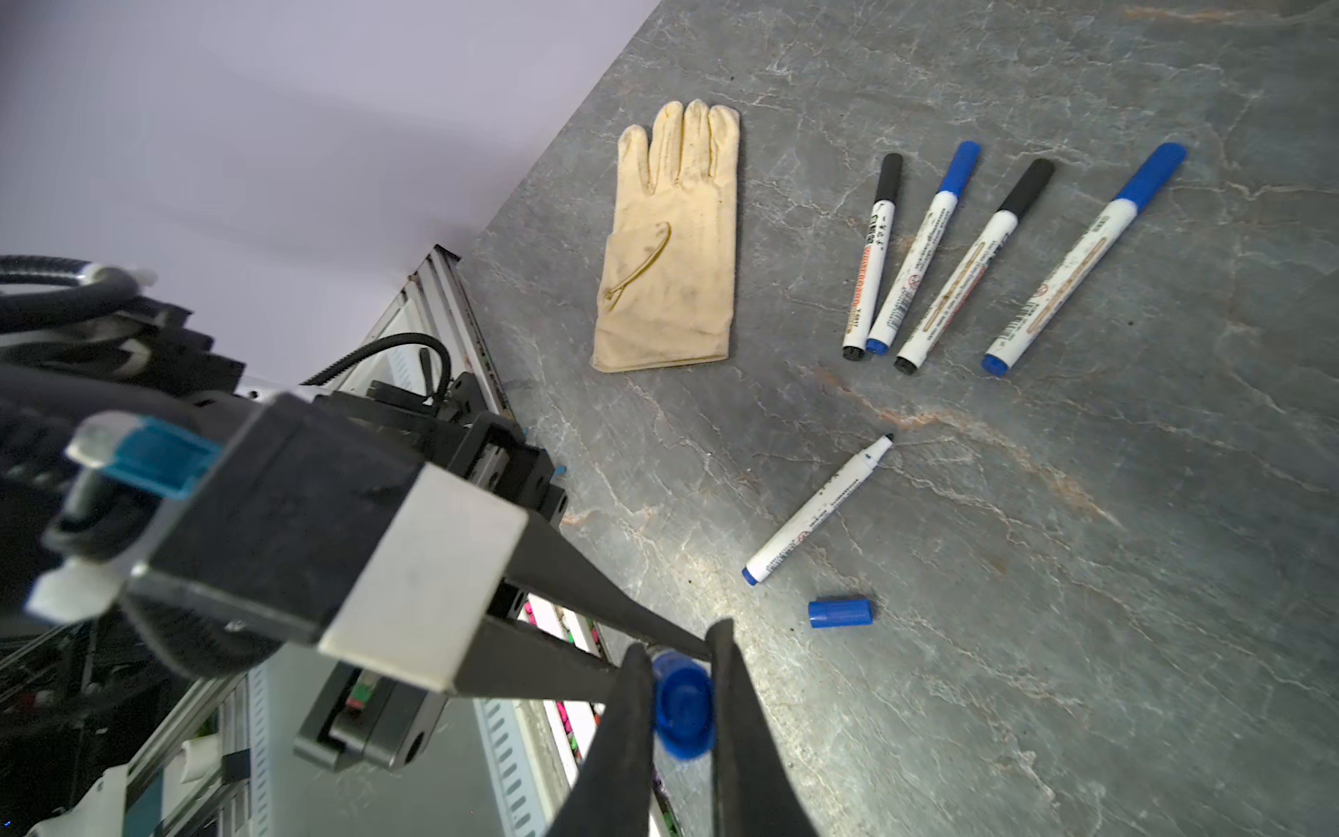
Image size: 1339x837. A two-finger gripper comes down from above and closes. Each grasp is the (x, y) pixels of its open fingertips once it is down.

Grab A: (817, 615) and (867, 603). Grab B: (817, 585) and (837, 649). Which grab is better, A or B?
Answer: B

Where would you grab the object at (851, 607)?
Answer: [[837, 580], [849, 650]]

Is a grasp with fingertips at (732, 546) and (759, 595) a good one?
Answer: No

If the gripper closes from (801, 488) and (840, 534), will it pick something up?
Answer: Yes

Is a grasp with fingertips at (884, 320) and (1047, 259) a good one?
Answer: No

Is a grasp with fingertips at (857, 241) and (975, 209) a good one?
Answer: Yes

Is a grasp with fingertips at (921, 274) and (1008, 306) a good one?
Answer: No

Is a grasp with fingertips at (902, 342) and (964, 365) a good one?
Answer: No

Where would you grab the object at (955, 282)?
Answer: [[944, 263], [1002, 285]]

